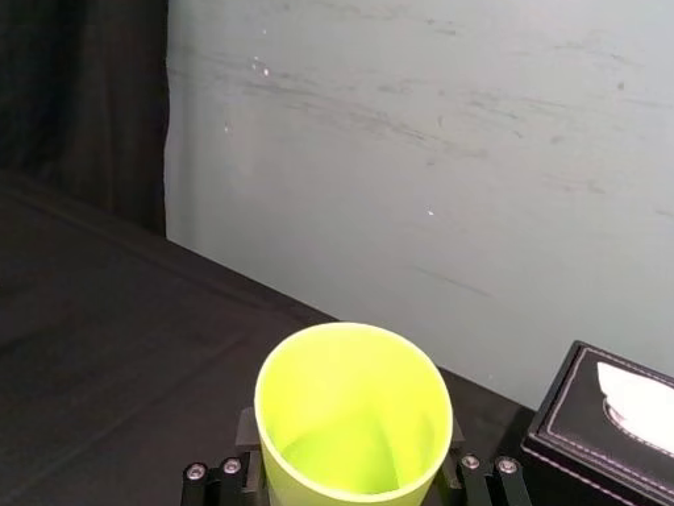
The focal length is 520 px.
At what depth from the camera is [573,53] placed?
0.58 m

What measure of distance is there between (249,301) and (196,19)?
1.818 ft

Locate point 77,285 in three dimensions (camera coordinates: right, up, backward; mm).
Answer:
(-278, -34, -539)

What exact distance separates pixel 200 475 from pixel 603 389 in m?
0.27

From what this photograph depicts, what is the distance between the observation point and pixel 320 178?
81.9 cm

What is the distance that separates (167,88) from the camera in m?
0.83

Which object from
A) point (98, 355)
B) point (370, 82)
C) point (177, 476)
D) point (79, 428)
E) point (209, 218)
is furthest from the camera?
point (209, 218)

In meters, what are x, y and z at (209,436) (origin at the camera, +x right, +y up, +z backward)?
(-0.096, -0.138, -0.382)

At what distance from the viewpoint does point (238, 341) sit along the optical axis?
49.1cm

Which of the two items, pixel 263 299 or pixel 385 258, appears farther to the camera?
pixel 385 258

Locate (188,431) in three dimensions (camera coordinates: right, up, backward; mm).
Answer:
(-112, -135, -384)

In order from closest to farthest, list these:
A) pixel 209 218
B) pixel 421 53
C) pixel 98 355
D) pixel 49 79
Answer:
pixel 98 355, pixel 421 53, pixel 49 79, pixel 209 218

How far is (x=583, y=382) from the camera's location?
34.4 cm

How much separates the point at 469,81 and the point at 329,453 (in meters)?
0.56

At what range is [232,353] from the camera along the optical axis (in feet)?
1.55

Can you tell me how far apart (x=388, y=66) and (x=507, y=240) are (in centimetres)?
27.8

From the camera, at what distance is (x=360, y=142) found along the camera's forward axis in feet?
2.50

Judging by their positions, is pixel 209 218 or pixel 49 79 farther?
pixel 209 218

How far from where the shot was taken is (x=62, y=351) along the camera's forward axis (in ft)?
1.46

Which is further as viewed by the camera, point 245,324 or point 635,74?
point 635,74

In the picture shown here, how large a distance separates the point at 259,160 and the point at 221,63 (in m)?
0.17

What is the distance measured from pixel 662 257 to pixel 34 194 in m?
0.82

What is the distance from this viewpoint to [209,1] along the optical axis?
0.83 metres
